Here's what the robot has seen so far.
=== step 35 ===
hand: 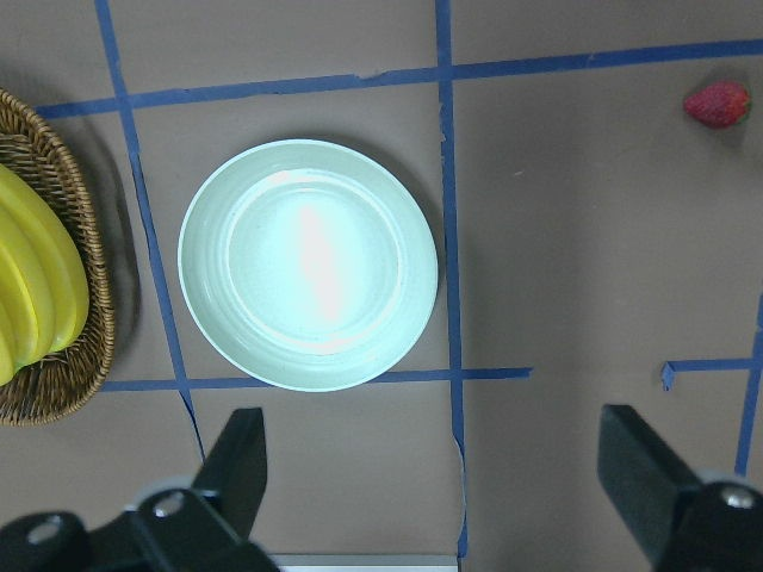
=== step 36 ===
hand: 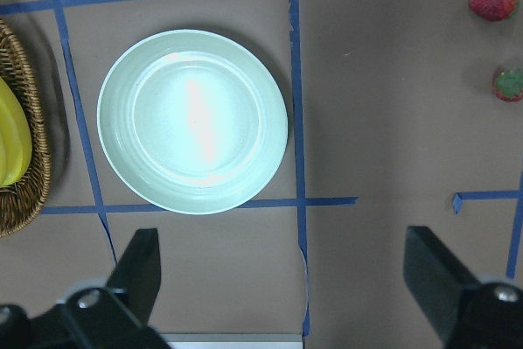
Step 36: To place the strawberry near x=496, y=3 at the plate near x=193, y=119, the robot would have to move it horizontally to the left in the image.
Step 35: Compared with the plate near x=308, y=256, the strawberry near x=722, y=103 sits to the right in the photo.
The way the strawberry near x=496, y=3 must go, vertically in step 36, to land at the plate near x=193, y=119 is down.
